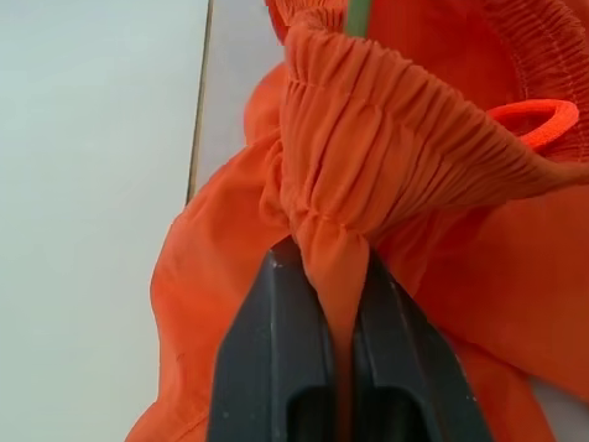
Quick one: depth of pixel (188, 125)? 38.2 centimeters
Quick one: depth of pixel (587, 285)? 20.7 centimeters
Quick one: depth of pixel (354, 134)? 6.7 centimeters
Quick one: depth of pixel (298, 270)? 7.1 centimeters
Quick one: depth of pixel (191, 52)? 42.5 centimeters
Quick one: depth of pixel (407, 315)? 6.7 centimeters
